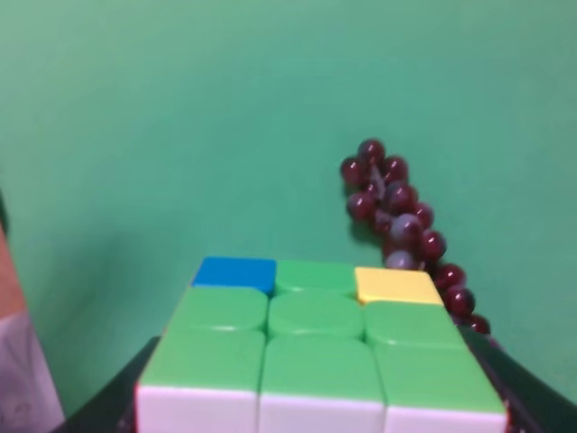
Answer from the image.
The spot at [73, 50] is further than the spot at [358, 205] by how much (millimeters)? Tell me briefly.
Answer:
Measured from the camera, the spot at [73, 50] sits behind the spot at [358, 205] by 83 millimetres.
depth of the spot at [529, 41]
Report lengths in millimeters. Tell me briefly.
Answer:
From the lens, the spot at [529, 41] is about 357 millimetres away.
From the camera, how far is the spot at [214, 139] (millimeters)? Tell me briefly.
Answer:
The estimated depth of the spot at [214, 139] from the camera is 387 millimetres.
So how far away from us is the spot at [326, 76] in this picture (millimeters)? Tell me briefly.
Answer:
The camera is separated from the spot at [326, 76] by 379 millimetres.
